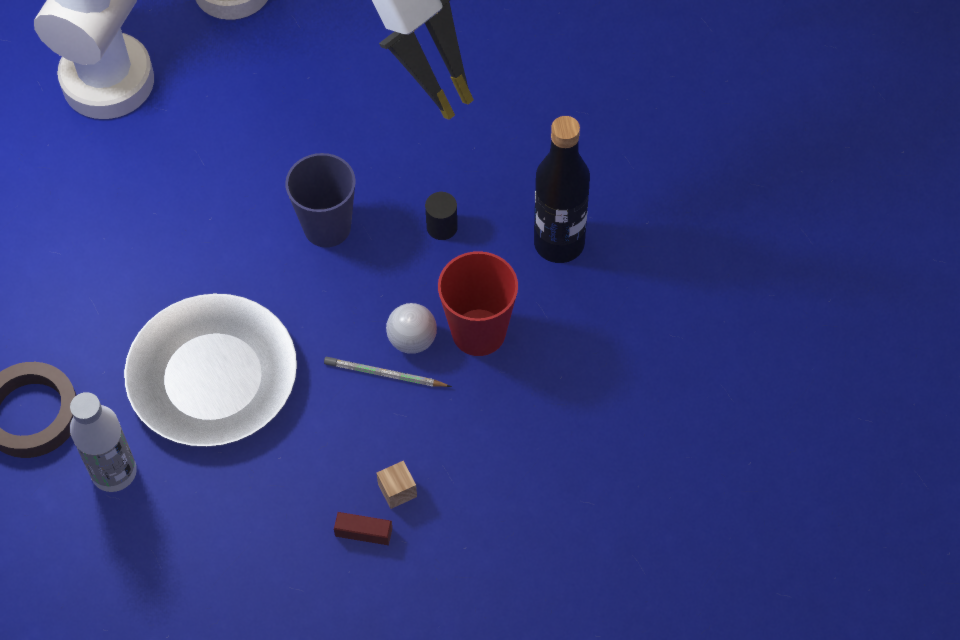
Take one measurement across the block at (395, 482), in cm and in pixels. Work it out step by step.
Physical size ≈ 4.1 cm
Edge pixels: (388, 467), (405, 501)
Apparent size = √((405 − 388)² + (501 − 467)²) = 38 px
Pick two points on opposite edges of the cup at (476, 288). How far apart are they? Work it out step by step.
Physical size ≈ 11.5 cm
Edge pixels: (460, 349), (487, 252)
Apparent size = √((487 − 460)² + (349 − 252)²) = 101 px
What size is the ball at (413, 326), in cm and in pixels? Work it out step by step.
Physical size ≈ 5.4 cm
Edge pixels: (394, 346), (428, 311)
Apparent size = √((428 − 394)² + (346 − 311)²) = 49 px
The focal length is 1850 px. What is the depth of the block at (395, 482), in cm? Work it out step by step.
Distance from the camera = focal length × physical size / apparent size = 1850 × 4.1 / 38 = 199.6 cm
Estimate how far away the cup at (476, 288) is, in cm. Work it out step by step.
Distance from the camera = focal length × physical size / apparent size = 1850 × 11.5 / 101 = 210.6 cm
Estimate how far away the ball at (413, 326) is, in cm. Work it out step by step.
Distance from the camera = focal length × physical size / apparent size = 1850 × 5.4 / 49 = 203.9 cm
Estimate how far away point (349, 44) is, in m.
2.304
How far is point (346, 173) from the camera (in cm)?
211.1
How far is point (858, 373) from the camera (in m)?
2.074
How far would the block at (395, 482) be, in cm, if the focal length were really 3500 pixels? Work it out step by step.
Distance from the camera = focal length × physical size / apparent size = 3500 × 4.1 / 38 = 377.6 cm
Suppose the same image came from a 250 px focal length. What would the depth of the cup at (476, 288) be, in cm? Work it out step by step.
Distance from the camera = focal length × physical size / apparent size = 250 × 11.5 / 101 = 28.5 cm
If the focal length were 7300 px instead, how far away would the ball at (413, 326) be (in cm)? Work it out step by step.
Distance from the camera = focal length × physical size / apparent size = 7300 × 5.4 / 49 = 804.5 cm
